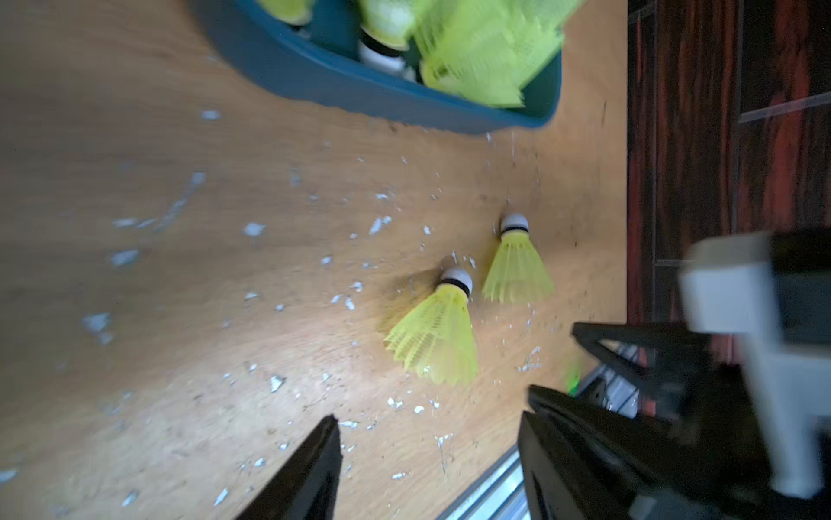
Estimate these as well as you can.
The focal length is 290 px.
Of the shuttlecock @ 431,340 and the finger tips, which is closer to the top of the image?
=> the shuttlecock @ 431,340
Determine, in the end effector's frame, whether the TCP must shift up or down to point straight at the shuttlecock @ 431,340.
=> down
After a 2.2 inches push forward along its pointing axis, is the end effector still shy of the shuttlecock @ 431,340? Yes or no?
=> yes
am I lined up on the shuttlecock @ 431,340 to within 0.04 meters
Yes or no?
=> no
